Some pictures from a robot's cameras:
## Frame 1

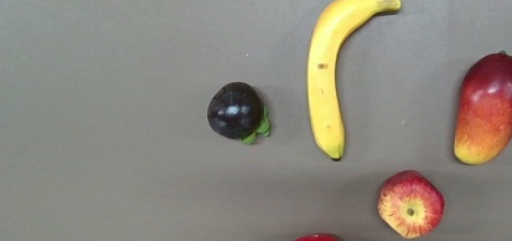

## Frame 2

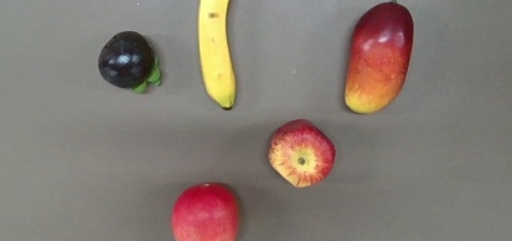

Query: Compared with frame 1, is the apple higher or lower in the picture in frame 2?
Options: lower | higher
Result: higher
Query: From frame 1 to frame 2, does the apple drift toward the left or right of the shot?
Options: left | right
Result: left
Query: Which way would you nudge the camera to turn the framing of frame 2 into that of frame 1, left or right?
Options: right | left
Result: left
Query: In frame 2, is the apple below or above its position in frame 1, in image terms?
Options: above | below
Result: above
